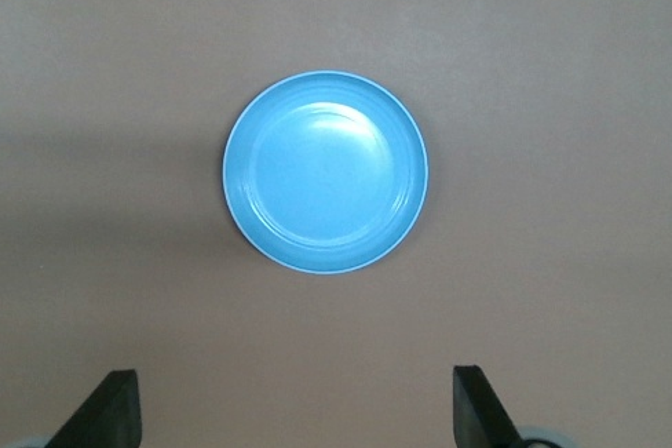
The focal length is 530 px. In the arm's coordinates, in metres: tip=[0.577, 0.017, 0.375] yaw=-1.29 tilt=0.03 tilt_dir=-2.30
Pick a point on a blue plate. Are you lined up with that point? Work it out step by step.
Blue plate: pixel (325, 172)
Going straight down, the gripper lands at: (313, 187)
Gap right in the image ≈ 0.012 m
Gap up in the image ≈ 0.014 m
Image right, in the arm's axes = (cos(yaw), sin(yaw)) = (cos(-1.29), sin(-1.29)) = (0.277, -0.961)
Image up, in the arm's axes = (-sin(yaw), cos(yaw)) = (0.961, 0.277)
Move = gap right × image right + gap up × image up = 0.012 × (0.277, -0.961) + 0.014 × (0.961, 0.277) = (0.017, -0.008) m
Target = tip + move = (0.577, 0.017) + (0.017, -0.008) = (0.594, 0.009) m
Length of the move = √(0.017² + (-0.008)²) = 0.019 m
Lined up (within 0.02 m)? 0.019 < 0.02, so yes
